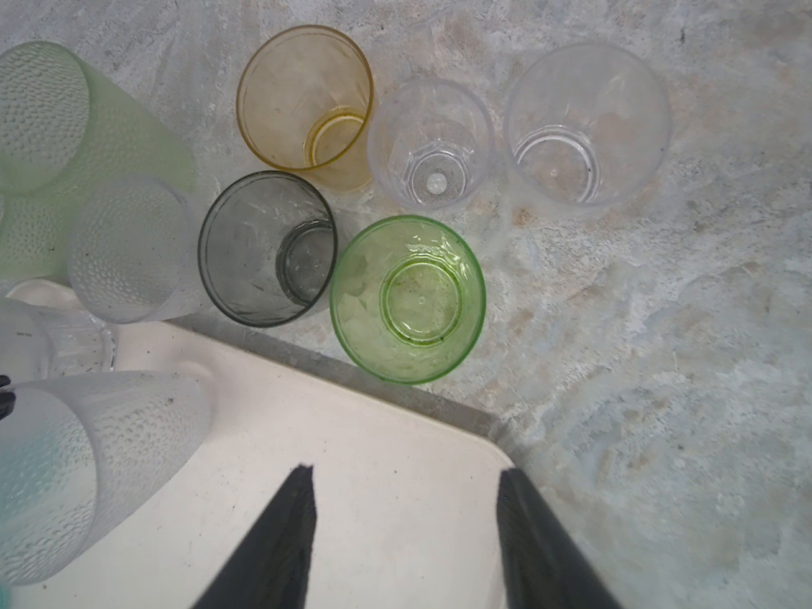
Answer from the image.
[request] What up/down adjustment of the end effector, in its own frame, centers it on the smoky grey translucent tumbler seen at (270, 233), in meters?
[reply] 0.022 m down.
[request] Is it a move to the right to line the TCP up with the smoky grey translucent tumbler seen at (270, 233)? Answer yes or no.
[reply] no
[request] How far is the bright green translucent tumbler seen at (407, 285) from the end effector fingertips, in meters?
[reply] Roughly 0.180 m.
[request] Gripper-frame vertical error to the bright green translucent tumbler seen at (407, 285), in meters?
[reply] 0.053 m down.
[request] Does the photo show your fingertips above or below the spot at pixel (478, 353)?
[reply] Below.
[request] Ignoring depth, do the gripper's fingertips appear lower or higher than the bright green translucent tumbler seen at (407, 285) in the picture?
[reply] Lower.
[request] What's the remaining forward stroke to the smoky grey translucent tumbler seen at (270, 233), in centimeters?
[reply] 18.2 cm.
